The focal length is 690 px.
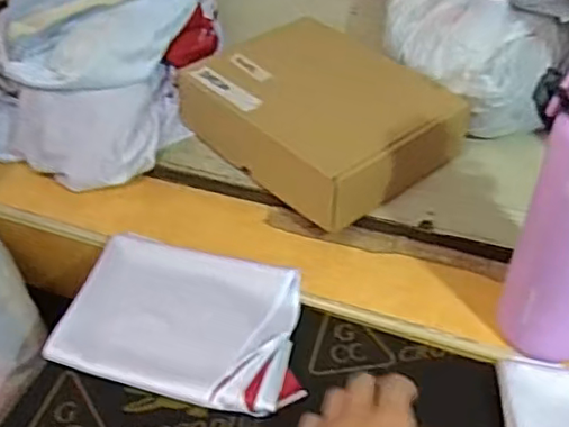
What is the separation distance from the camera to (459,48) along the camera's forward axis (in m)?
0.73

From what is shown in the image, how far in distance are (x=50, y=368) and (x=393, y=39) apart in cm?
52.8

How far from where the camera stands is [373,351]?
2.112 feet

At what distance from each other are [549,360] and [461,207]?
19.3cm

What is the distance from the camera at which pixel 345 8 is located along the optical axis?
104.8cm

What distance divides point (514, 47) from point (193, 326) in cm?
43.7

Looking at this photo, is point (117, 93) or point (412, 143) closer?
point (412, 143)

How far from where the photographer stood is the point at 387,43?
2.784 feet

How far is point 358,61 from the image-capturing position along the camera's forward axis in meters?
0.80

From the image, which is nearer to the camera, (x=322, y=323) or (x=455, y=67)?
(x=322, y=323)

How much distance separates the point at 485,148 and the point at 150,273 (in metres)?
0.40

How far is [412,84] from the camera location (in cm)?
76.2

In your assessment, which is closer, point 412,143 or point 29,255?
point 412,143

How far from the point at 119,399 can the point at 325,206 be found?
0.26m

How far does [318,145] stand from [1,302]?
0.36m

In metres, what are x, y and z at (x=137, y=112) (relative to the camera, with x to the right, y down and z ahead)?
(-0.169, -0.116, 0.800)

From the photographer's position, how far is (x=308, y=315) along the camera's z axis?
0.67 m

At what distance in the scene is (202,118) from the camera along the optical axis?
784 millimetres

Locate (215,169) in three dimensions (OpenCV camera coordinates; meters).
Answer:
(-0.079, -0.051, 0.792)

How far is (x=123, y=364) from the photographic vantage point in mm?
619

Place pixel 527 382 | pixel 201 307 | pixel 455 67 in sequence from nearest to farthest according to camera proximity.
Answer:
1. pixel 527 382
2. pixel 201 307
3. pixel 455 67

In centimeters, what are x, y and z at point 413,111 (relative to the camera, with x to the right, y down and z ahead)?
(13.4, -10.6, 72.7)

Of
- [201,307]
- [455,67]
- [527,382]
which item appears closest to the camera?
[527,382]
